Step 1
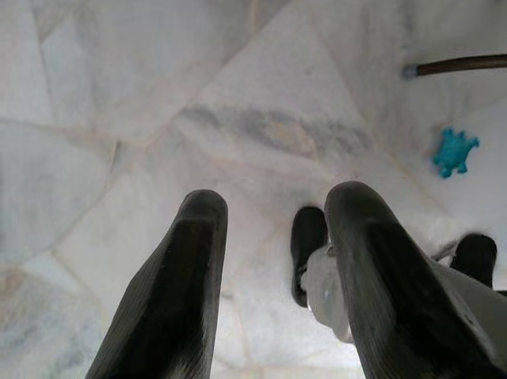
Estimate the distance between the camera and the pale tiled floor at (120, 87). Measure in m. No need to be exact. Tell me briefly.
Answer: Close to 0.67 m.
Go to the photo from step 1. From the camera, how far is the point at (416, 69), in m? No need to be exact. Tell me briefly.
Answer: Somewhere near 0.60 m.
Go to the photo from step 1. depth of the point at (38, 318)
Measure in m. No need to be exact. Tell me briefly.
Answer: I'd say 0.69 m.
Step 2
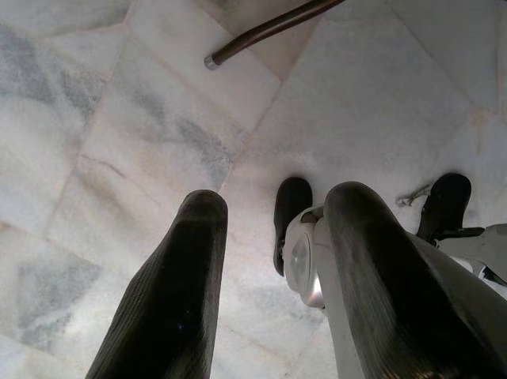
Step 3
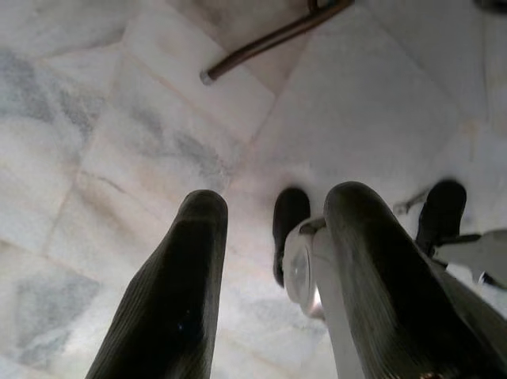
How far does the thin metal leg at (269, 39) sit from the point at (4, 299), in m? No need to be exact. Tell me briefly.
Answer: My estimate is 0.74 m.
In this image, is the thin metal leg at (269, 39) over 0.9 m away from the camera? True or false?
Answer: False.
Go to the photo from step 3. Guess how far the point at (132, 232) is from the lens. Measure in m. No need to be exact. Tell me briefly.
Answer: Somewhere near 0.65 m.
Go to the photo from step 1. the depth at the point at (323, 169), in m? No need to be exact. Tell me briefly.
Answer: Roughly 0.64 m.
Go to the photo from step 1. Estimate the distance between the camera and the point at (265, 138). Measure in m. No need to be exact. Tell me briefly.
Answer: Looks like 0.65 m.
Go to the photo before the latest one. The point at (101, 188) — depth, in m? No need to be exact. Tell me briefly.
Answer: About 0.64 m.
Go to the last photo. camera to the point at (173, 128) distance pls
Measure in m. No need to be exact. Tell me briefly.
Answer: Close to 0.63 m.
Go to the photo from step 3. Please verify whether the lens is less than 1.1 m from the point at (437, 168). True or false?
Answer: True.
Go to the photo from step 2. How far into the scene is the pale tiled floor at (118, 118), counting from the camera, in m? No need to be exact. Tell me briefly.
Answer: Close to 0.62 m.
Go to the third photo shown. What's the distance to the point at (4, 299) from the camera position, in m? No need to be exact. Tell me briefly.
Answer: The camera is 0.67 m from the point at (4, 299).
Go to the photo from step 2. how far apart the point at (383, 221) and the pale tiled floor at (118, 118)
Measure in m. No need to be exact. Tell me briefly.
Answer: Straight line: 0.64 m.
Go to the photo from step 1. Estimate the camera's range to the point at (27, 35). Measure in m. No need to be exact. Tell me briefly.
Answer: Depth: 0.68 m.
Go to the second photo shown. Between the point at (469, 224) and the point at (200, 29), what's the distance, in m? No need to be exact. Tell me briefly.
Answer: About 0.65 m, straight-line.
